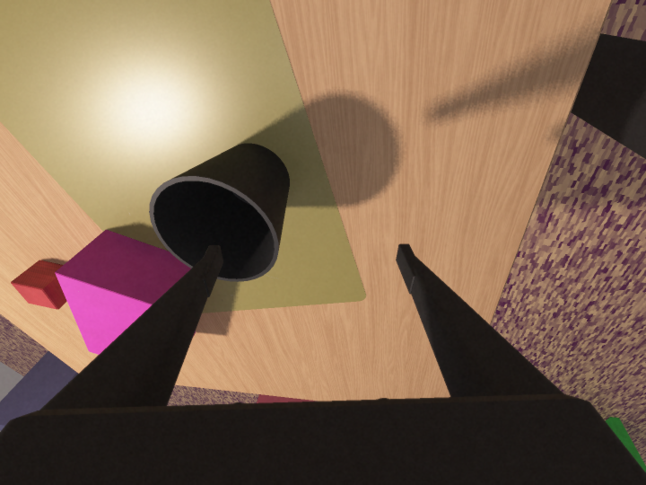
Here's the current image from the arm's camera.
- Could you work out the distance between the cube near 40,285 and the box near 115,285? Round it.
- 0.17 metres
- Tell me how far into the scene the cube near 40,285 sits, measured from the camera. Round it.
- 0.37 metres
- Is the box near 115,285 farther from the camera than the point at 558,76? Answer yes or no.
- yes
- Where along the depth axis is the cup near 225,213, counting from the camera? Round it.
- 0.26 metres
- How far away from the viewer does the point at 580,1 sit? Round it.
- 0.16 metres
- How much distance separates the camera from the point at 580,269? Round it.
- 1.40 metres
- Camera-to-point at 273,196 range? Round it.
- 0.20 metres
